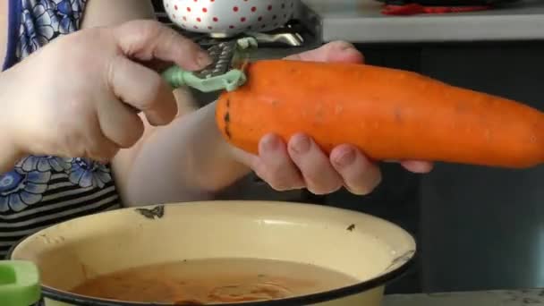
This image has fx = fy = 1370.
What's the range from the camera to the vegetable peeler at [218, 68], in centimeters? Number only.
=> 82.5
